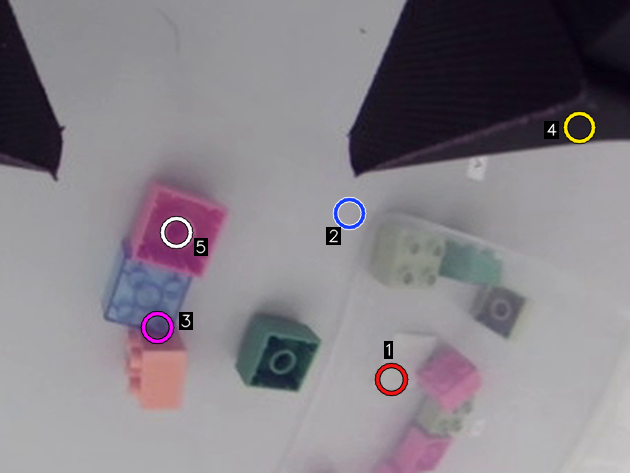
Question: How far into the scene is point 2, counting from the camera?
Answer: I'd estimate 10 in.

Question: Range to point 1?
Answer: The camera is 12 in from point 1.

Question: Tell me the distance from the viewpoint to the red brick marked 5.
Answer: 7 in, roughly.

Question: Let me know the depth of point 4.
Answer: 2 in.

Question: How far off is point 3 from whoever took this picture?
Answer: Depth: 8 in.

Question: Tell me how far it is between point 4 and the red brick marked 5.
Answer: About 6 in.

